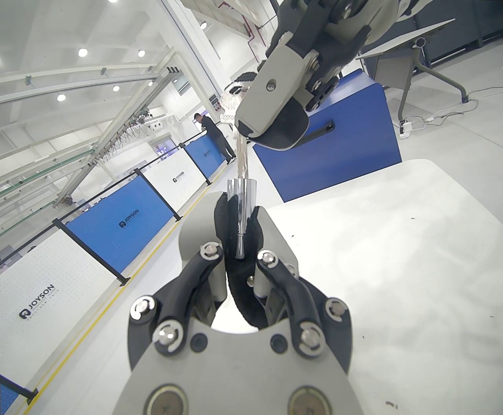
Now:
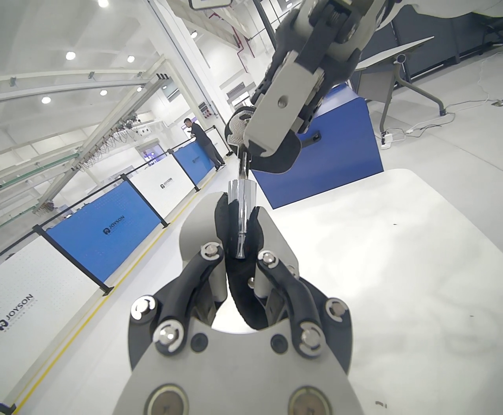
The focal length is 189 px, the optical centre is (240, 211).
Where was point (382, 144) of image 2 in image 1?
[401, 133]
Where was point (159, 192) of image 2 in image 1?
[171, 186]
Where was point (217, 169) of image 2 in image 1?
[228, 162]
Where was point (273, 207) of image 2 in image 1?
[284, 200]
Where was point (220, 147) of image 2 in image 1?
[231, 140]
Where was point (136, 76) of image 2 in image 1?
[147, 70]
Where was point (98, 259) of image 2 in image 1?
[114, 251]
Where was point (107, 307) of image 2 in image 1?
[124, 296]
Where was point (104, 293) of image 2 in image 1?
[121, 283]
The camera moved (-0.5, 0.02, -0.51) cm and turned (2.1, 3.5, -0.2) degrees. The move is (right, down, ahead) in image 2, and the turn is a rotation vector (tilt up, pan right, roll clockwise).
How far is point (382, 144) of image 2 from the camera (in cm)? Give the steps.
In image 1: (401, 133)
Lens distortion: too large to triangulate
Depth: about 193.4 cm
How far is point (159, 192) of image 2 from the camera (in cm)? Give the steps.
In image 1: (171, 186)
Lens distortion: small
Without the rotation = (171, 186) rotated by (-2.1, -3.5, 0.2) degrees = (158, 192)
Shift in x = 158 - 159 = -1 px, too small to triangulate
Depth: about 411.3 cm
